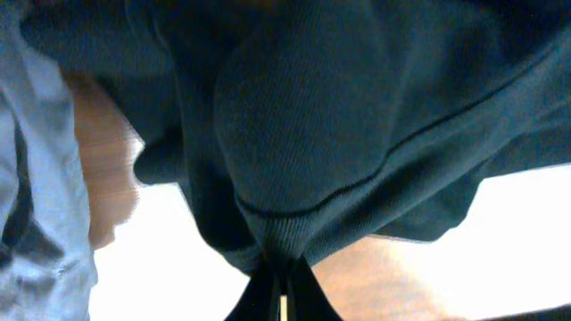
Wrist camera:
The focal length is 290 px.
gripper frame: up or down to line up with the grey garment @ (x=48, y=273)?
Go down.
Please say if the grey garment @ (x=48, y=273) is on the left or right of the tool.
For the grey garment, it's left.
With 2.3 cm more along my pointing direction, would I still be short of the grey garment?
yep
